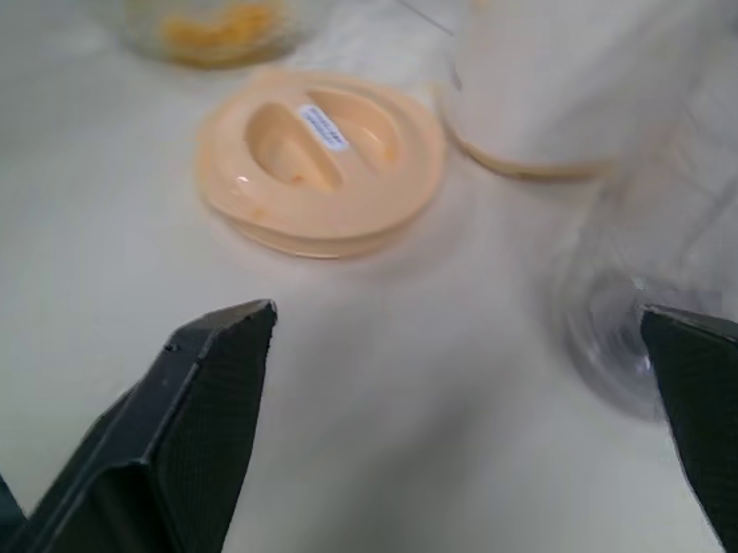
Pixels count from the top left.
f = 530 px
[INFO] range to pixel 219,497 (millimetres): 72
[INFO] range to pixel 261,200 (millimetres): 253
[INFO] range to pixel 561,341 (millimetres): 249
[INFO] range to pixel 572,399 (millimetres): 231
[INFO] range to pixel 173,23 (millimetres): 341
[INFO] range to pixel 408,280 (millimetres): 261
